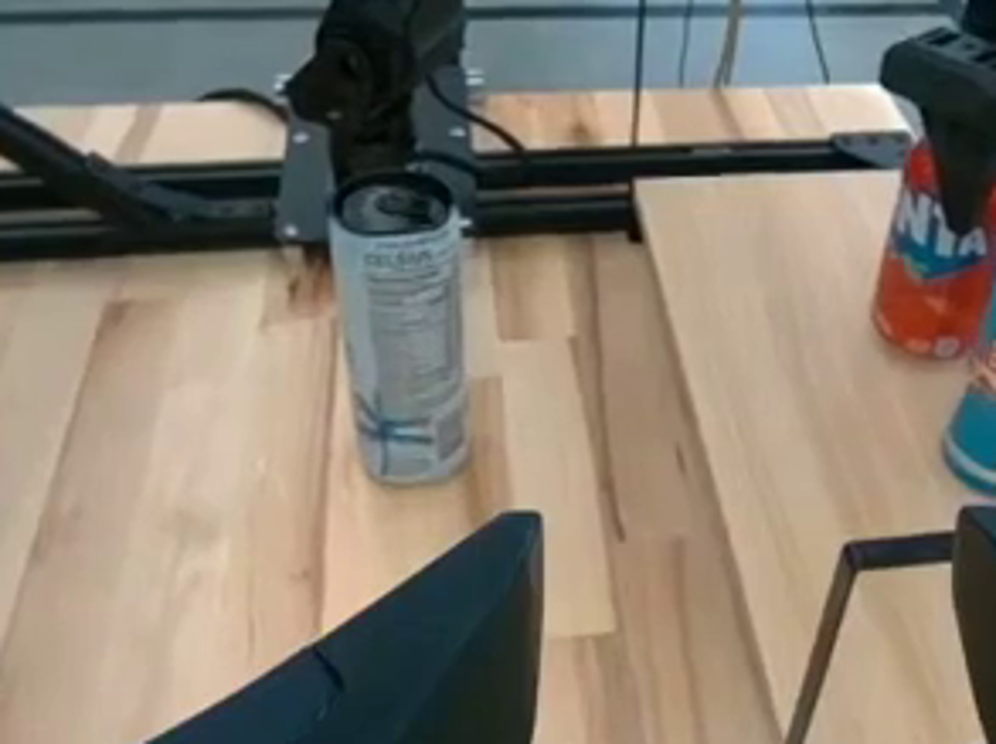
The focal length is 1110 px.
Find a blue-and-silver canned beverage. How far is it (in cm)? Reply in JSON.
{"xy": [399, 222], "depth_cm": 48.5}
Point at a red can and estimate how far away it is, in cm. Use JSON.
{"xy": [933, 266], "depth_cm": 54.0}
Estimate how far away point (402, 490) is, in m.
0.569
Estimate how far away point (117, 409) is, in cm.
59.4
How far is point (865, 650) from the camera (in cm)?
46.5
